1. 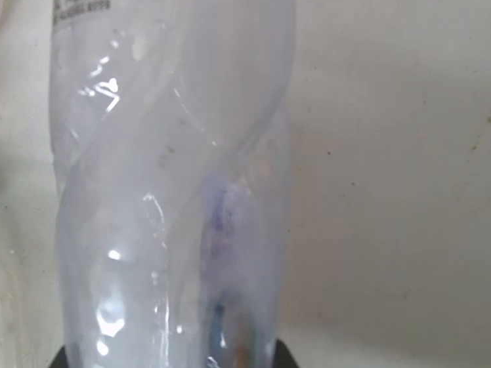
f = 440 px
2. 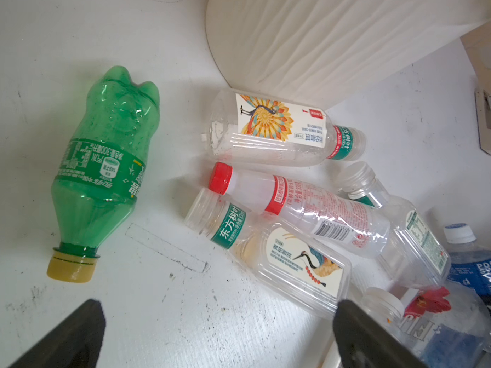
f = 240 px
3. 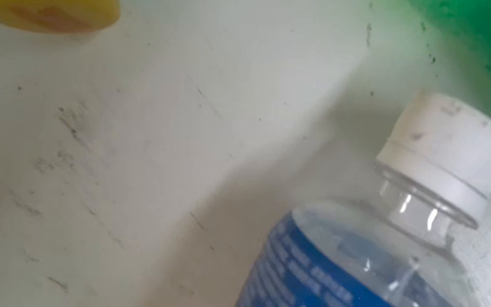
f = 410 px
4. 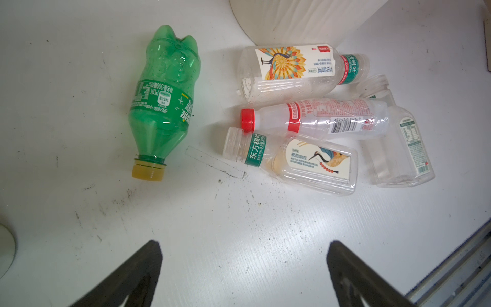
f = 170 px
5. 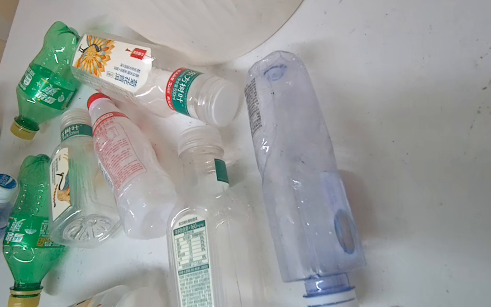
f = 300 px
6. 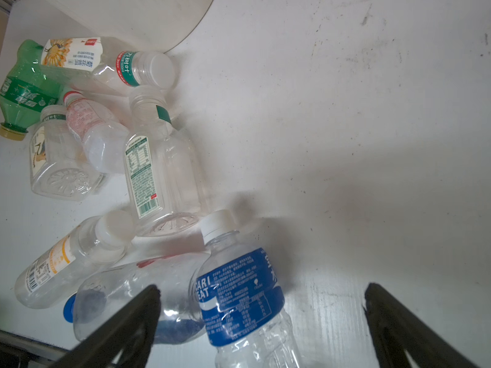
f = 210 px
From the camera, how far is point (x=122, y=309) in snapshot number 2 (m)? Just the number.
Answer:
0.200
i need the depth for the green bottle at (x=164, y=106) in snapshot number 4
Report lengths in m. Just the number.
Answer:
0.173
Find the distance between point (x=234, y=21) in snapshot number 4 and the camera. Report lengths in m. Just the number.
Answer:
0.273
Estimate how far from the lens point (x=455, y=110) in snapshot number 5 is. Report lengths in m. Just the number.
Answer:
0.214
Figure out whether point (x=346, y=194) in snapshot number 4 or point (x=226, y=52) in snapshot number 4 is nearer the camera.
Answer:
point (x=346, y=194) in snapshot number 4
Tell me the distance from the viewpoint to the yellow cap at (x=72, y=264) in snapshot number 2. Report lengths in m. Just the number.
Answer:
0.155
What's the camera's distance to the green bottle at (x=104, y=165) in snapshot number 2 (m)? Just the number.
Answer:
0.162
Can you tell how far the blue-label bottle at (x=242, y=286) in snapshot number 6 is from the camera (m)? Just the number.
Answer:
0.150
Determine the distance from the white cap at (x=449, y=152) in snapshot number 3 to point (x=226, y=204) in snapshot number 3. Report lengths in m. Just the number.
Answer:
0.082
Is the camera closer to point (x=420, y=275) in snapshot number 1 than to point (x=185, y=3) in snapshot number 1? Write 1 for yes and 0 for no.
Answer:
0
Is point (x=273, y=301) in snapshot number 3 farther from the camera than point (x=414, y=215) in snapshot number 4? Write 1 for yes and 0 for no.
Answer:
0
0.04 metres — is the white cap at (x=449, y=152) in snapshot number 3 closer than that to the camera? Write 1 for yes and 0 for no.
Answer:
0
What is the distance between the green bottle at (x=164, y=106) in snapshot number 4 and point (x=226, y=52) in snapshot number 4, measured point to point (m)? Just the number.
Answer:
0.144
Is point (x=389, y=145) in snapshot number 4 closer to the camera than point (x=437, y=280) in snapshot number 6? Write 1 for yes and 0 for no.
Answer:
0
